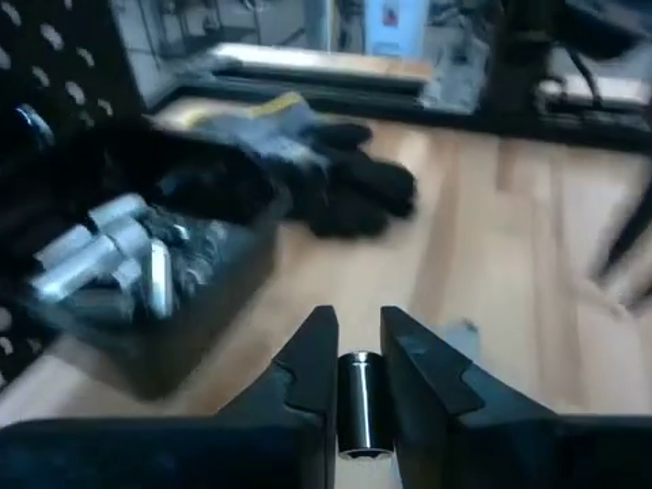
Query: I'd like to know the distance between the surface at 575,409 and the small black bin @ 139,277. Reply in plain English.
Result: Measured in 3D, the distance from the surface at 575,409 to the small black bin @ 139,277 is 22.0 centimetres.
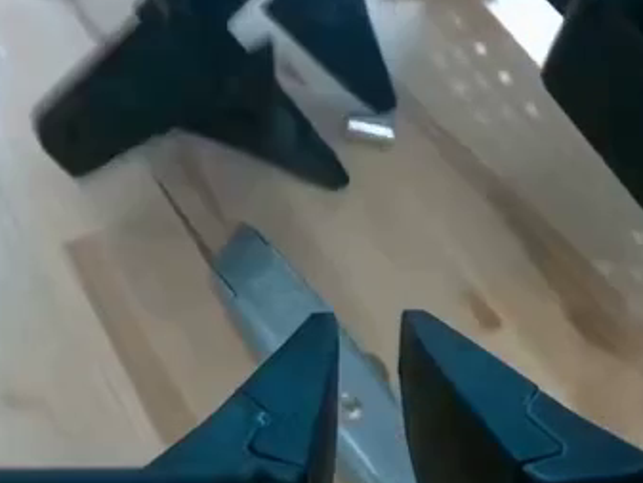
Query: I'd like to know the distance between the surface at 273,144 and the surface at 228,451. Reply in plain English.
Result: Measured in 3D, the distance from the surface at 273,144 to the surface at 228,451 is 19.2 centimetres.
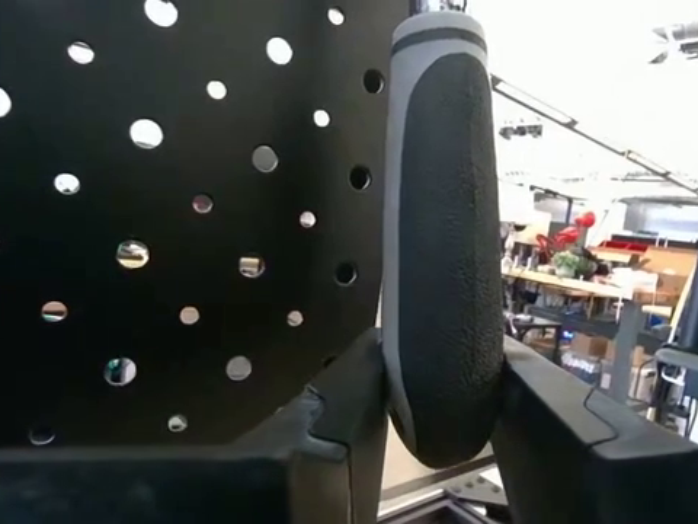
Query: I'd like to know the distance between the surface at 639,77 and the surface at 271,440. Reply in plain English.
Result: Measured in 3D, the distance from the surface at 639,77 to the surface at 271,440 is 449.5 centimetres.
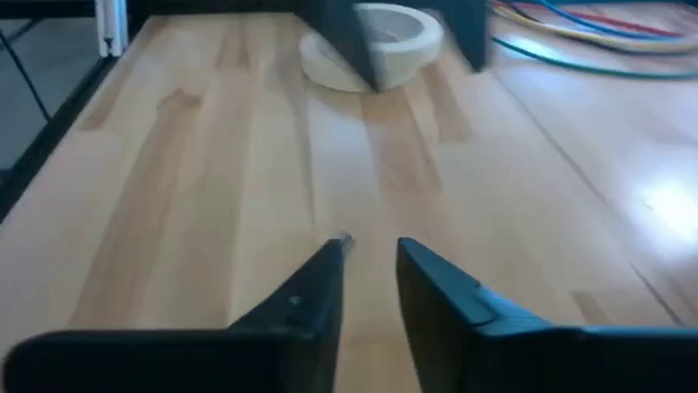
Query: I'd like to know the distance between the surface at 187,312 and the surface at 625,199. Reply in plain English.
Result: Measured in 3D, the distance from the surface at 187,312 to the surface at 625,199 is 27.5 centimetres.
